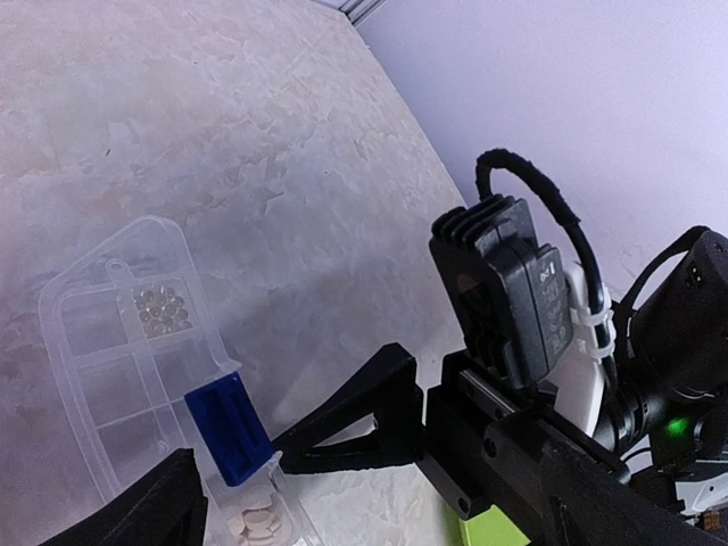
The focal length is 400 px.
Distance of pixel (x=412, y=243) from the lens? -> The camera sees pixel (x=412, y=243) at a depth of 35.2 cm.
How far is pixel (x=403, y=506) from me, looking through this camera? -> From the lens, pixel (x=403, y=506) is about 21.9 cm away.
Guess how far pixel (x=290, y=469) is from the lens. -> The depth at pixel (x=290, y=469) is 16.6 cm.
